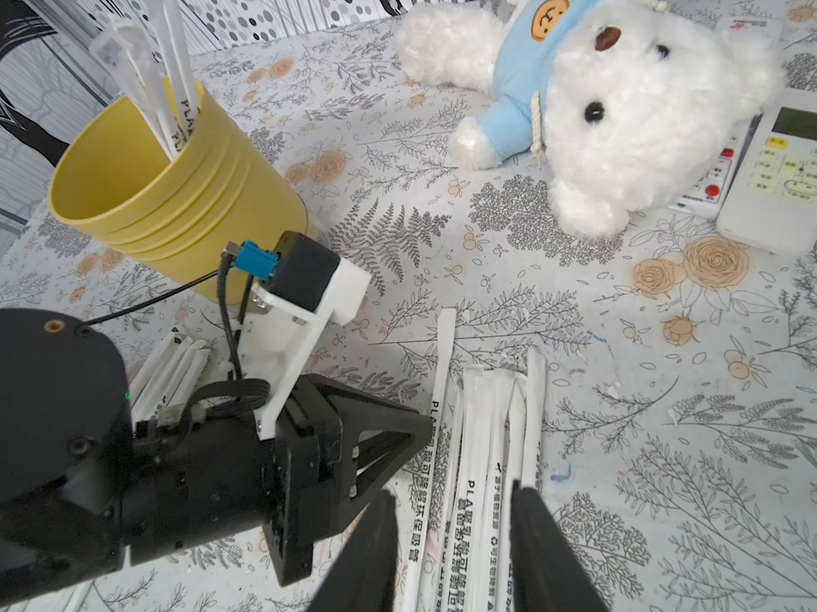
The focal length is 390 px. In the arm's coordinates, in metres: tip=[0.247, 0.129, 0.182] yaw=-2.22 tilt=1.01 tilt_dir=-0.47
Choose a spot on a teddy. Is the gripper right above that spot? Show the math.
Teddy: at (627, 105)
Spot straight below the gripper: (532, 522)
Offset right in the image ≈ 0.084 m
Offset up in the image ≈ 0.202 m
Image right, in the arm's axes = (cos(yaw), sin(yaw)) = (cos(-2.22), sin(-2.22)) = (-0.605, -0.797)
Image up, in the arm's axes = (-sin(yaw), cos(yaw)) = (0.797, -0.605)
Move = offset right · image right + offset up · image up = 0.084 · (-0.605, -0.797) + 0.202 · (0.797, -0.605) = (0.110, -0.189) m
Target = tip + move = (0.247, 0.129) + (0.110, -0.189) = (0.357, -0.060) m
Distance to move = √(0.110² + (-0.189)²) = 0.219 m
Lined up (within 0.02 m)? 0.219 ≥ 0.02, so no
